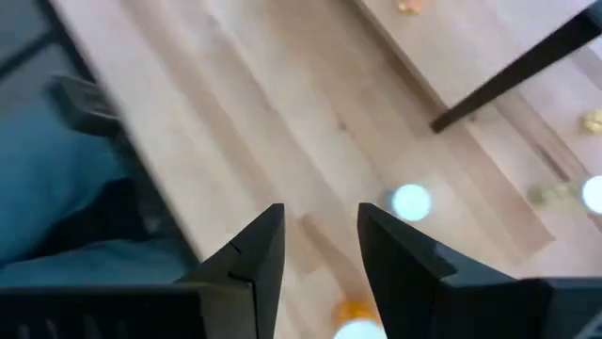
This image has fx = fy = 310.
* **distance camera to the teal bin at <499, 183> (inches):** not in the image
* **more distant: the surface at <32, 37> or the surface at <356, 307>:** surface at <32, 37>
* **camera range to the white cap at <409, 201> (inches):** 8.7
